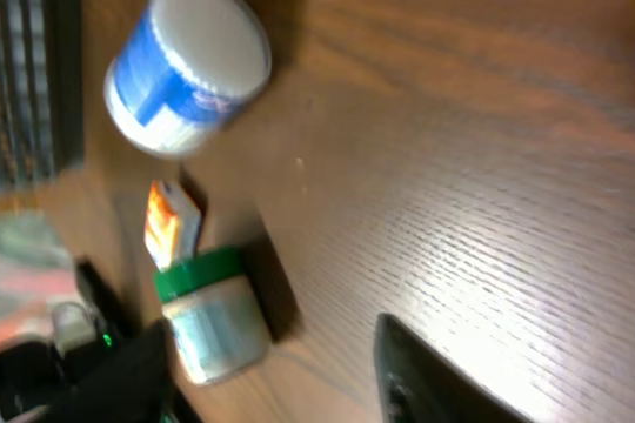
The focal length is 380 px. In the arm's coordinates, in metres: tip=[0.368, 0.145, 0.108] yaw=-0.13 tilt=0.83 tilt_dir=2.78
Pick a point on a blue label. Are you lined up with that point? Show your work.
Blue label: pixel (152, 87)
Where the gripper would land, going straight down: (458, 243)
Offset right in the image ~ -0.154 m
Offset up in the image ~ 0.070 m
Image right, in the arm's axes = (cos(yaw), sin(yaw)) = (cos(-0.13), sin(-0.13)) = (0.992, -0.130)
Image up, in the arm's axes = (-sin(yaw), cos(yaw)) = (0.130, 0.992)
Move = offset right * image right + offset up * image up = -0.154 * (0.992, -0.130) + 0.070 * (0.130, 0.992) = (-0.144, 0.089) m
Goal = tip + move = (0.368, 0.145) + (-0.144, 0.089) = (0.224, 0.234) m
Distance to move = sqrt((-0.144)**2 + 0.089**2) = 0.169 m
Lined up (within 0.02 m)? 0.169 >= 0.02, so no
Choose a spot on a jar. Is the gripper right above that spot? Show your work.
Jar: pixel (205, 291)
Where the gripper would land, going straight down: (458, 243)
Offset right in the image ~ -0.139 m
Offset up in the image ~ -0.062 m
Image right, in the arm's axes = (cos(yaw), sin(yaw)) = (cos(-0.13), sin(-0.13)) = (0.992, -0.130)
Image up, in the arm's axes = (-sin(yaw), cos(yaw)) = (0.130, 0.992)
Move = offset right * image right + offset up * image up = -0.139 * (0.992, -0.130) + (-0.062) * (0.130, 0.992) = (-0.146, -0.043) m
Goal = tip + move = (0.368, 0.145) + (-0.146, -0.043) = (0.222, 0.102) m
Distance to move = sqrt((-0.146)**2 + (-0.043)**2) = 0.152 m
Lined up (within 0.02 m)? 0.152 >= 0.02, so no
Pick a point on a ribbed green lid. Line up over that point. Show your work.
Ribbed green lid: pixel (215, 264)
Where the gripper would land, going straight down: (458, 243)
Offset right in the image ~ -0.143 m
Offset up in the image ~ -0.046 m
Image right, in the arm's axes = (cos(yaw), sin(yaw)) = (cos(-0.13), sin(-0.13)) = (0.992, -0.130)
Image up, in the arm's axes = (-sin(yaw), cos(yaw)) = (0.130, 0.992)
Move = offset right * image right + offset up * image up = -0.143 * (0.992, -0.130) + (-0.046) * (0.130, 0.992) = (-0.148, -0.027) m
Goal = tip + move = (0.368, 0.145) + (-0.148, -0.027) = (0.220, 0.118) m
Distance to move = sqrt((-0.148)**2 + (-0.027)**2) = 0.150 m
Lined up already (within 0.02 m)? 0.150 >= 0.02, so no
